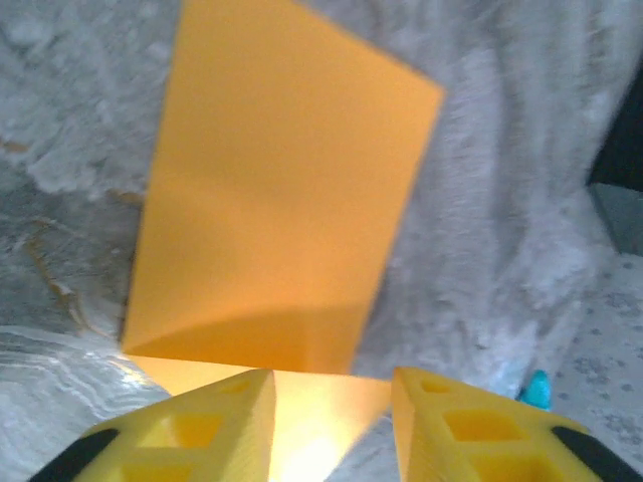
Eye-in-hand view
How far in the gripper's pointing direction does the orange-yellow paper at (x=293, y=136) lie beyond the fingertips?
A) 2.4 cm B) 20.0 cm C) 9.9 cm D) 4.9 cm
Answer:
D
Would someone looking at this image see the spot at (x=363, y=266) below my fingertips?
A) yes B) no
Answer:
B
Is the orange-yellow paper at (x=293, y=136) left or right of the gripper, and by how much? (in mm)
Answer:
11 mm left
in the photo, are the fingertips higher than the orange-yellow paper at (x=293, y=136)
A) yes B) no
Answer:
B
